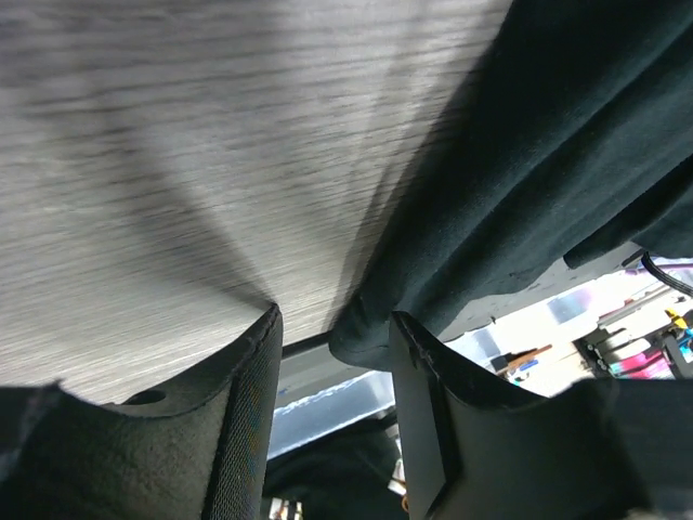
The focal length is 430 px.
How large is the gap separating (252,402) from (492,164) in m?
0.075

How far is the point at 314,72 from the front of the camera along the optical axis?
6.7cm

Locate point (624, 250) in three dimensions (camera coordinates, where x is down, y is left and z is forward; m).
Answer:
(-0.009, -0.221, 0.337)

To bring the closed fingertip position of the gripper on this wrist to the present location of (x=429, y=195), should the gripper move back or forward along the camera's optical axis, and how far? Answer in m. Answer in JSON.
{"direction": "back", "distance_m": 0.032}

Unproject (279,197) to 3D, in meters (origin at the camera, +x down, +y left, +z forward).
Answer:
(-0.014, 0.015, 0.093)

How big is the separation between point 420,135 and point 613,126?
4.2cm

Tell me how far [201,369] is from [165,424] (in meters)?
0.043

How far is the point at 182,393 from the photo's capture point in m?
0.075

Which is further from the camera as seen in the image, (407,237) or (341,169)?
(407,237)

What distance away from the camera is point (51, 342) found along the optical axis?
0.346 ft

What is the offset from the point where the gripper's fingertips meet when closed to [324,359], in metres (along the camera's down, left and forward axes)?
(0.035, 0.010, 0.086)

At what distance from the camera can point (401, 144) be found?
9.4cm

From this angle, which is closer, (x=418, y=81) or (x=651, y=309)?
(x=418, y=81)

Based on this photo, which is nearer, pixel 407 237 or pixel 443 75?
pixel 443 75

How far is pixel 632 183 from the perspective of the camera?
0.472 ft

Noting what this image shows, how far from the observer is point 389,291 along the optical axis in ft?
0.469

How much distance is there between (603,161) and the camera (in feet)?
0.363

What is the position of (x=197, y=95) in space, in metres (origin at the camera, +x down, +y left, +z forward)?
(-0.024, 0.022, 0.062)

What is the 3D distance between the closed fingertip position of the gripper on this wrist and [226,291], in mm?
43

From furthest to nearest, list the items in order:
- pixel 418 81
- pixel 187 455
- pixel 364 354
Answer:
pixel 364 354
pixel 418 81
pixel 187 455

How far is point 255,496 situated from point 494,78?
10.4cm

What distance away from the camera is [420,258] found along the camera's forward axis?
12.5 centimetres

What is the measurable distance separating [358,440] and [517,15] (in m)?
1.060

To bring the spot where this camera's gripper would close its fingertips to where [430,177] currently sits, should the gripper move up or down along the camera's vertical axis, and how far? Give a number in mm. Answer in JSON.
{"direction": "up", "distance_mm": 41}

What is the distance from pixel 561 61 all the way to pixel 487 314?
266 mm

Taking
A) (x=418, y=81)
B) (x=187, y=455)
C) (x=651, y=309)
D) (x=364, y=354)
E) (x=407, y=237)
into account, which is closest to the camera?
(x=187, y=455)

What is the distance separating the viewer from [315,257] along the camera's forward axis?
12.6 centimetres
